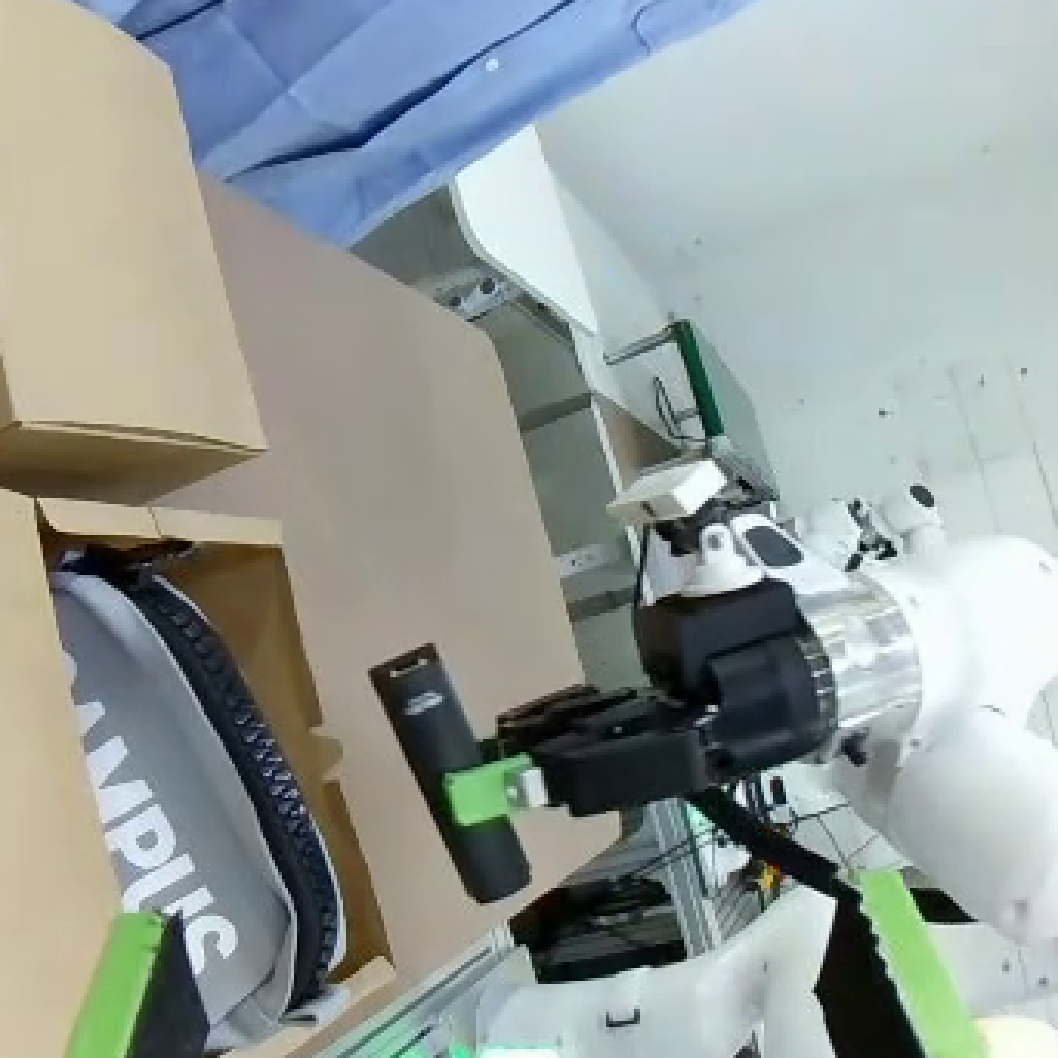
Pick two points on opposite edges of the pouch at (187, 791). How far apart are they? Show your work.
Real span ≈ 21.3 cm
Edge pixels: (77, 554), (294, 1019)
Span in the image = √((294 - 77)² + (1019 - 554)²) = 513 px
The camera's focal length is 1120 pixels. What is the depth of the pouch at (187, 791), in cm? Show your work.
Distance = focal length · real span / span in the image = 1120 · 21.3 / 513 = 46.5 cm
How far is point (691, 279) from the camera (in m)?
3.62
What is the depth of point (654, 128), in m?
2.87
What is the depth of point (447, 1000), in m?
1.05
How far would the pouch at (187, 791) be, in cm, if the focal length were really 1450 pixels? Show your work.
Distance = focal length · real span / span in the image = 1450 · 21.3 / 513 = 60.2 cm
